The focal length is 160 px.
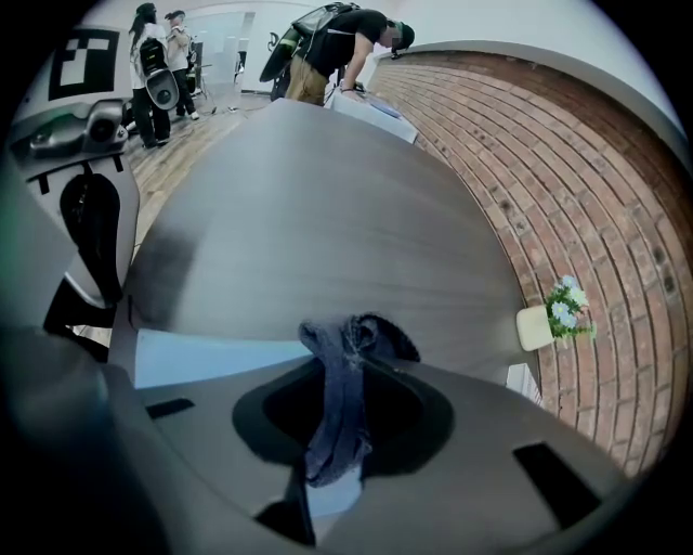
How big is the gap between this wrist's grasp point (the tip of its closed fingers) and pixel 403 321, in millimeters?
90

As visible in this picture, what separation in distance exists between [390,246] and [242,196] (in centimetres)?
19.3

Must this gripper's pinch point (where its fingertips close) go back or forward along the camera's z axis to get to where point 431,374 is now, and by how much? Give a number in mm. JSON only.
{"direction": "back", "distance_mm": 40}

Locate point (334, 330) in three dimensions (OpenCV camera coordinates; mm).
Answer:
(-8, 36, 103)

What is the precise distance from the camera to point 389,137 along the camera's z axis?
18.37 inches

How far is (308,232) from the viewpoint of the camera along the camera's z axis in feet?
0.563

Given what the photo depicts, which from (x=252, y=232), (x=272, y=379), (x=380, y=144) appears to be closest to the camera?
(x=272, y=379)

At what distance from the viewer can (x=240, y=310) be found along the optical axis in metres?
0.117

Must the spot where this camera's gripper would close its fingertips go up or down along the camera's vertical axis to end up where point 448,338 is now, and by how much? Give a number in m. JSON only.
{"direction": "down", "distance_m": 0.028}

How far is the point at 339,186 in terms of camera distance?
0.744 ft

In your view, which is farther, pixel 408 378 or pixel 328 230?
pixel 328 230

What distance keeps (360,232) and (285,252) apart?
0.310ft

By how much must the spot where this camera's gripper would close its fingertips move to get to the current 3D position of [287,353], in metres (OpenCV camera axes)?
(-0.037, 0.005, 0.003)

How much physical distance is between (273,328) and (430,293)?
18.6 cm

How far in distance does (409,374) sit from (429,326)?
126 mm

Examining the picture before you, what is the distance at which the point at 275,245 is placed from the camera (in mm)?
152

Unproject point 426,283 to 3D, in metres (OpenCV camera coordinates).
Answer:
(0.105, 0.011, 0.203)

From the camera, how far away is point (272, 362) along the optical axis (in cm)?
10.3

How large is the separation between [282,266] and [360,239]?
0.318ft

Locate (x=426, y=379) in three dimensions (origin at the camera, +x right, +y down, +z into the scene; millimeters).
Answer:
(36, 48, 63)

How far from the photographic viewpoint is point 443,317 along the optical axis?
0.190m

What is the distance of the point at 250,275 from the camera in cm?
13.1

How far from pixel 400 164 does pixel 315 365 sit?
0.463 m

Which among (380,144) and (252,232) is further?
(380,144)

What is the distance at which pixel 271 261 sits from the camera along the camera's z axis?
0.143m

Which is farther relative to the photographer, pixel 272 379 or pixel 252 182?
pixel 252 182

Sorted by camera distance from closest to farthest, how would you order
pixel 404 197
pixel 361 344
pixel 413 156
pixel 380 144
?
1. pixel 361 344
2. pixel 404 197
3. pixel 380 144
4. pixel 413 156
